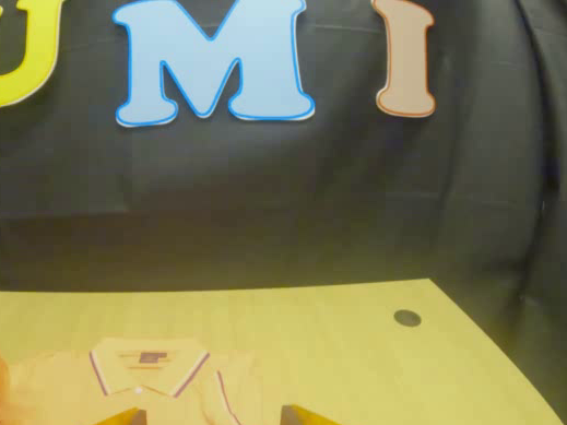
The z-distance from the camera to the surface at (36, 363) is 36.5 centimetres.
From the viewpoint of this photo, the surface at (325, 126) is 62.9 centimetres away.
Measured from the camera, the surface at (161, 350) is 45.1 centimetres away.
